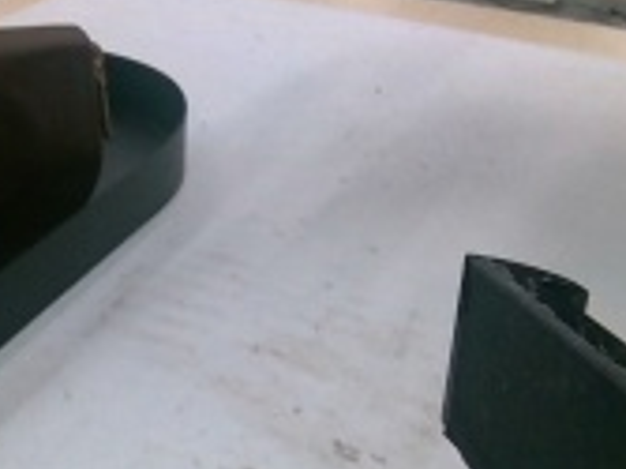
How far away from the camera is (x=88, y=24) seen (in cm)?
53.5

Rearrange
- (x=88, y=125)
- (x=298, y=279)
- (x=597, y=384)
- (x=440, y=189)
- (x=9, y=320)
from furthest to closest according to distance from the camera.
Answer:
(x=440, y=189) > (x=298, y=279) > (x=88, y=125) > (x=9, y=320) > (x=597, y=384)

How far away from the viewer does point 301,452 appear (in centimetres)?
24.5

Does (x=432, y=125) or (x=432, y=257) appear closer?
(x=432, y=257)

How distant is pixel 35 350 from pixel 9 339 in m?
0.011

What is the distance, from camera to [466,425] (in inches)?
4.39

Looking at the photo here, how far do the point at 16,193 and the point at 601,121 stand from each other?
1.023ft

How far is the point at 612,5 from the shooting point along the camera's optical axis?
2.779 m

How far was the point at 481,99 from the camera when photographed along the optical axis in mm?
476

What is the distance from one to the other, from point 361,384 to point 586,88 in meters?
0.295

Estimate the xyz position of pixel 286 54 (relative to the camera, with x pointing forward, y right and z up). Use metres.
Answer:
(0.514, -0.019, 0.109)

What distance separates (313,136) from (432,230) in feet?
0.309

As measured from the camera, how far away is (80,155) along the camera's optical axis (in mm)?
297

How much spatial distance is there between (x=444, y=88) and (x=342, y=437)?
0.279 m

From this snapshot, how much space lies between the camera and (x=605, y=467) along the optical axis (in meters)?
0.083

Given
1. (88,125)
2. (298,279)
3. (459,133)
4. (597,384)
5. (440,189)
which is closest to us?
(597,384)

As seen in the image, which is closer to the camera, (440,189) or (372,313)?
(372,313)

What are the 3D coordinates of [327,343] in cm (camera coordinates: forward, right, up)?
(29.0, 0.4, -3.8)

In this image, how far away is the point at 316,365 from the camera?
0.916ft

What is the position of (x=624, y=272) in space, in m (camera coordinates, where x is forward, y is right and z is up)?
(0.348, 0.118, -0.016)

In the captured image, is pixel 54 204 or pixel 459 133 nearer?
pixel 54 204

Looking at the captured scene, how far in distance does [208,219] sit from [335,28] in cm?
25.0

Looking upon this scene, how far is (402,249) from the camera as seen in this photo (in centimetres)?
34.4
